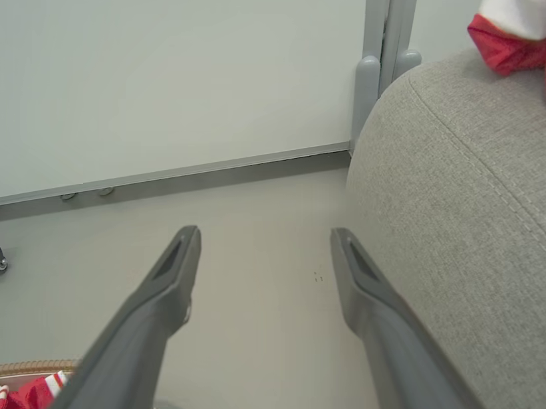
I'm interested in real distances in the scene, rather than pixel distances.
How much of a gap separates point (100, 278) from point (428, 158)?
558 millimetres

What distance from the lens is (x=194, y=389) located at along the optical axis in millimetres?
424

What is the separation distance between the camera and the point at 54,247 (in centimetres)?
62.9

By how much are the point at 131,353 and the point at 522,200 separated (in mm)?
196

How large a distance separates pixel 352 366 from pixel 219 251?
0.922 feet

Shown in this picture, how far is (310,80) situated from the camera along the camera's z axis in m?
0.561

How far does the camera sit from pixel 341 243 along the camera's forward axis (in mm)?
100

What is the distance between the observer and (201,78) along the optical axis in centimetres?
53.3

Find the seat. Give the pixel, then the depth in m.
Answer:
(525, 238), 0.166 m

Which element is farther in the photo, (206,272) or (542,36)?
(206,272)

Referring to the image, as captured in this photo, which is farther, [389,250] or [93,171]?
[93,171]

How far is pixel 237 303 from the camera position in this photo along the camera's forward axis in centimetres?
50.5

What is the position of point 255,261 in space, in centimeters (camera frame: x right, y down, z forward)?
(-3.0, 9.8, 55.9)

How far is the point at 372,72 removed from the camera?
54.9 centimetres

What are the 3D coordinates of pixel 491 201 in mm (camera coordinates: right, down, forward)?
(121, -2, 187)

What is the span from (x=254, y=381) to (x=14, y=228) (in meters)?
0.636

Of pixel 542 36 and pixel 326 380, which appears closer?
pixel 542 36

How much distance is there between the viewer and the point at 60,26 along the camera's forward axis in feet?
1.486
